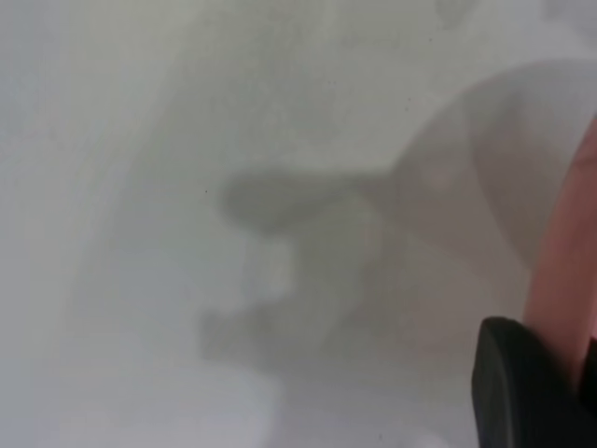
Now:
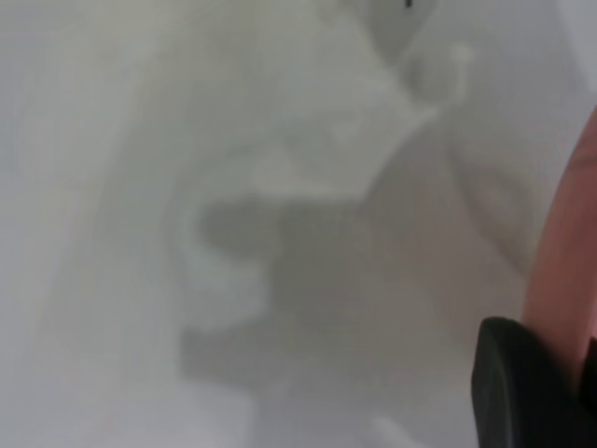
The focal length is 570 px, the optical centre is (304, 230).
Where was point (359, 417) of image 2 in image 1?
[406, 397]
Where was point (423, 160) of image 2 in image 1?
[484, 131]
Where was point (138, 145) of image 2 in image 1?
[188, 109]
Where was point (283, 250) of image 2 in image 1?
[333, 223]
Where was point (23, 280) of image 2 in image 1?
[70, 245]
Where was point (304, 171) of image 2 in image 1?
[358, 140]
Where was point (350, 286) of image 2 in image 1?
[402, 262]
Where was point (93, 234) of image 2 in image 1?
[141, 200]
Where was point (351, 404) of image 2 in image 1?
[398, 383]
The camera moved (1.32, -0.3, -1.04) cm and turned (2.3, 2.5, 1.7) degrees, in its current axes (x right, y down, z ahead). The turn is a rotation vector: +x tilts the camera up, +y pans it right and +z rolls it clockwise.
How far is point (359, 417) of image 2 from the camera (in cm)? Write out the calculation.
In image 1: (406, 397)
Lens distortion: small
Corrected for the turn = (406, 397) rotated by (-2.3, -2.5, -1.7) degrees = (387, 418)
Shift in x = 387 − 359 = 28 px
Pixels from centre = 387 − 304 = 83 px
Depth = (focal length × move right − pixels from centre × move ahead) ÷ shift = (570 × 1.32 − 83 × (-1.04)) ÷ 28 = (752.4 − (-86.32)) ÷ 28 = 838.72 ÷ 28 = 30.0 cm
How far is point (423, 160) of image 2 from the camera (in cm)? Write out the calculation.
In image 1: (484, 131)
Lens distortion: small
Corrected for the turn = (484, 131) rotated by (-2.3, -2.5, -1.7) degrees = (453, 151)
Shift in x = 453 − 423 = 30 px
Pixels from centre = 453 − 304 = 149 px
Depth = (focal length × move right − pixels from centre × move ahead) ÷ shift = (570 × 1.32 − 149 × (-1.04)) ÷ 30 = (752.4 − (-154.96)) ÷ 30 = 907.36 ÷ 30 = 30.2 cm
